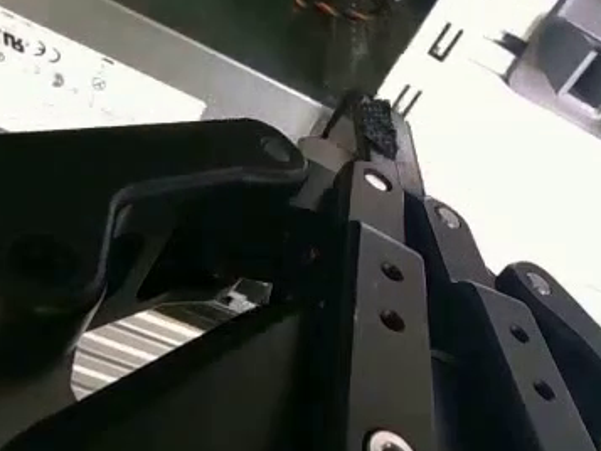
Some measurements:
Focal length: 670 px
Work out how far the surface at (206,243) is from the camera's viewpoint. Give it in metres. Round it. Around 0.11 m.
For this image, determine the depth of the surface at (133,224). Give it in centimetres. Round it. Maybe 9 cm.
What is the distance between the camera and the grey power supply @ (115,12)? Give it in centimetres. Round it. 20 cm, roughly.
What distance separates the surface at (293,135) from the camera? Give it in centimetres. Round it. I'd say 22 cm.
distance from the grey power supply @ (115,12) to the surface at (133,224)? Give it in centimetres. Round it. roughly 13 cm
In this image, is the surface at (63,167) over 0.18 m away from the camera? no
